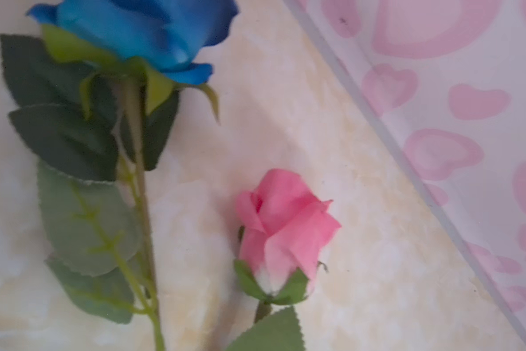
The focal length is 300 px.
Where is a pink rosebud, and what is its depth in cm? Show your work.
Location: (283, 233)
Endpoints: (256, 275), (304, 182)
Size in the image = sqrt((304 - 256)^2 + (275 - 182)^2) = 105 px
True size: about 4.6 cm
Depth = focal length * true size / size in the image = 300 * 4.6 / 105 = 13.1 cm
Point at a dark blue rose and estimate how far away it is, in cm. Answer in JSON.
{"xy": [133, 10], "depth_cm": 9.9}
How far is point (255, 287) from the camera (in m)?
0.138
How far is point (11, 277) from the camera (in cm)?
11.7
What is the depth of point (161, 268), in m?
0.146
